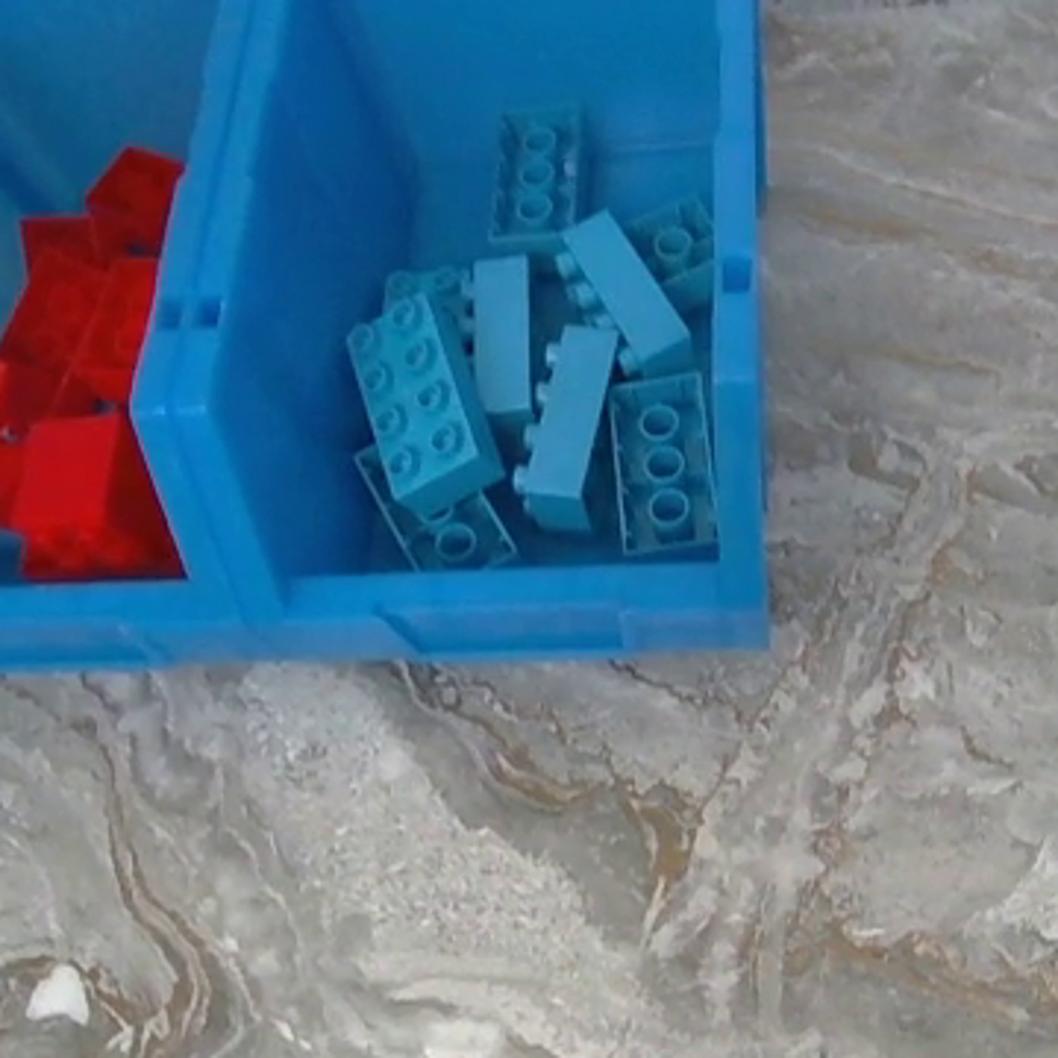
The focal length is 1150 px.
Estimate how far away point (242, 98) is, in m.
0.332
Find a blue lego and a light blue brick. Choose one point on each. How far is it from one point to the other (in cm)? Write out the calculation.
Blue lego: at (562, 448), depth ≈ 36.7 cm
Light blue brick: at (456, 539), depth ≈ 37.6 cm
Offset across the image ≈ 4.5 cm
Depth offset = 37.6 - 36.7 = 0.9 cm
Distance = sqrt(offset across the image^2 + depth offset^2) = sqrt(4.5^2 + 0.9^2) = 4.6 cm
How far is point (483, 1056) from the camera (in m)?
0.339
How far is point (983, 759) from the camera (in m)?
0.351
